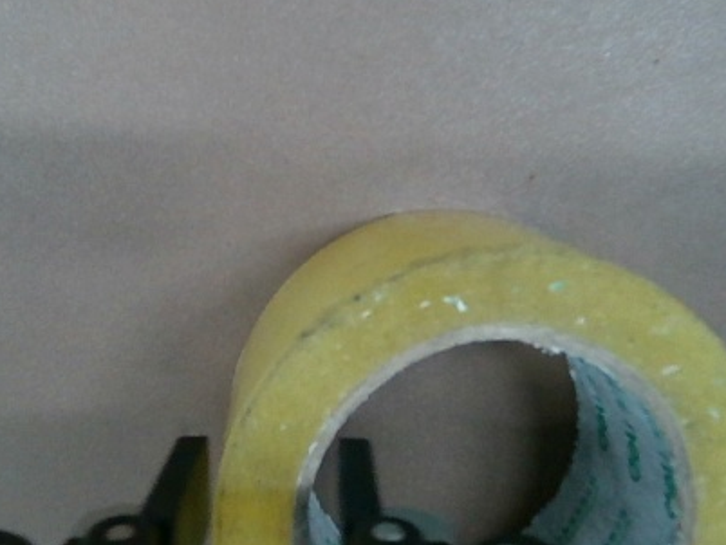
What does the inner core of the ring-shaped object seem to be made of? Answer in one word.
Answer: Cardboard
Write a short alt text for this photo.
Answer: Gripper fingers at a yellow tape roll
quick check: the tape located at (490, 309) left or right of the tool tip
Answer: Hmm, right.
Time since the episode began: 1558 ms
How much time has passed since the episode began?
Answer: 1558 ms
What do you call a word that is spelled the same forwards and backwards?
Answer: A word that reads the same in both directions is called a palindrome.
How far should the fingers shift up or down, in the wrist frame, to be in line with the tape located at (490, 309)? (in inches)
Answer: 2.1 in up.
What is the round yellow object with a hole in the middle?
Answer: A roll of packing tape
